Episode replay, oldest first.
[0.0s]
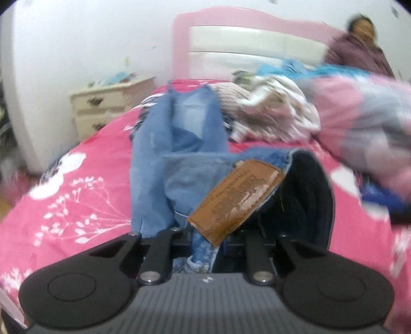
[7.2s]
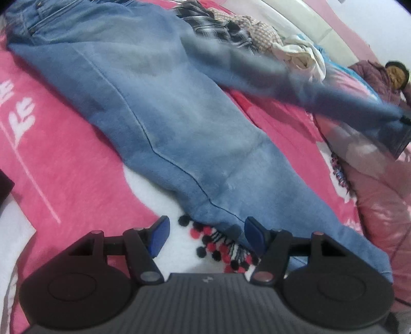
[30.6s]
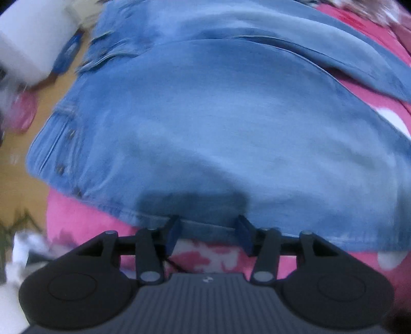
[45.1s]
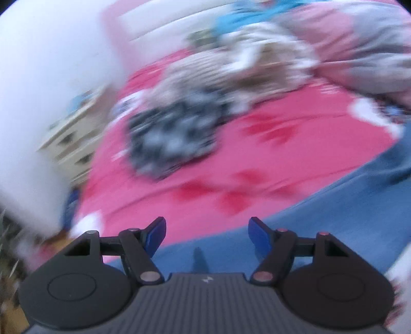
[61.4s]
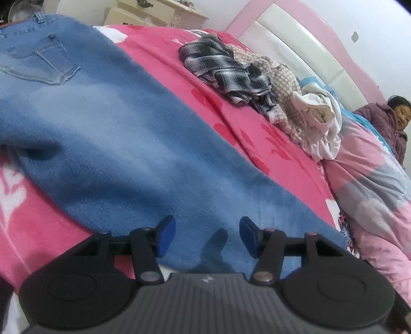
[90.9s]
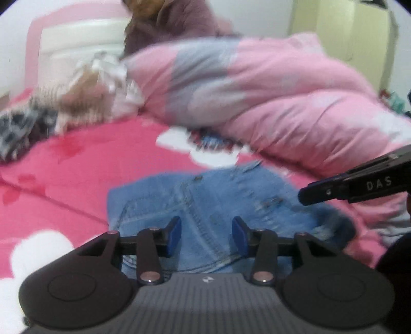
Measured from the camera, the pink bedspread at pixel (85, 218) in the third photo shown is 0.18 meters away.
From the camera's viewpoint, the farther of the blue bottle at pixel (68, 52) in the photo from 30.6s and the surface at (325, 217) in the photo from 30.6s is the blue bottle at pixel (68, 52) in the photo from 30.6s.
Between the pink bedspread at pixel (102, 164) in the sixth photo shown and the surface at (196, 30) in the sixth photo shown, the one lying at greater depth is the surface at (196, 30) in the sixth photo shown.
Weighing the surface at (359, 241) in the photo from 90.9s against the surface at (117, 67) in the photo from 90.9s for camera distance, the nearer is the surface at (359, 241) in the photo from 90.9s.
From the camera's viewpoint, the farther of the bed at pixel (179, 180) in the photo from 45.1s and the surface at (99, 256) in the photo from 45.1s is the bed at pixel (179, 180) in the photo from 45.1s.
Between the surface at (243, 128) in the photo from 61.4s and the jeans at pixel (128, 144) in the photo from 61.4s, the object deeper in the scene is the surface at (243, 128) in the photo from 61.4s.
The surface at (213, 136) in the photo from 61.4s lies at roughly 0.24 meters from the camera.
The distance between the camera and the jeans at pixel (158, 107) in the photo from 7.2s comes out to 0.18 meters.
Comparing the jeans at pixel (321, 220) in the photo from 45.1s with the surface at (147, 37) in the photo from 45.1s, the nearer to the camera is the jeans at pixel (321, 220) in the photo from 45.1s.
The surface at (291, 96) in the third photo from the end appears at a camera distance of 0.40 meters.
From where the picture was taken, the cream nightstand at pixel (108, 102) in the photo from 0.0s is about 1.09 meters away.
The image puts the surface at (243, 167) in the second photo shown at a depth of 0.21 meters.
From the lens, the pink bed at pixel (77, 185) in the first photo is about 0.33 meters away.
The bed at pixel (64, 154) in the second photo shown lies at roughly 0.14 meters from the camera.
